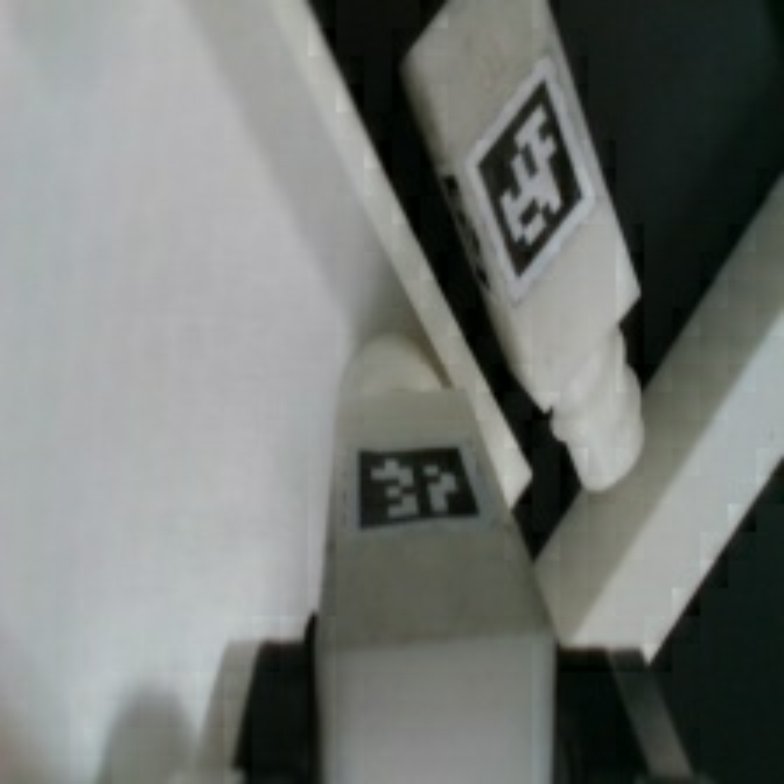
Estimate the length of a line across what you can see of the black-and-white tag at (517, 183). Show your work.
Real span ~ 2.6 cm
Endpoints: (478, 196), (581, 163)
Span in pixels = sqrt((581 - 478)**2 + (196 - 163)**2) = 108 px
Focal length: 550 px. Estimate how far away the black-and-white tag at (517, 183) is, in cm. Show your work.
Distance from the camera = focal length * real span / span in pixels = 550 * 2.6 / 108 = 13.2 cm
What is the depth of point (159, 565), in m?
0.17
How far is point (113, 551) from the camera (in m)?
0.17
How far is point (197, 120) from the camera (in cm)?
15.0
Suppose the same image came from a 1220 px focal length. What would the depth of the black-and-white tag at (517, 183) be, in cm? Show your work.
Distance from the camera = focal length * real span / span in pixels = 1220 * 2.6 / 108 = 29.4 cm
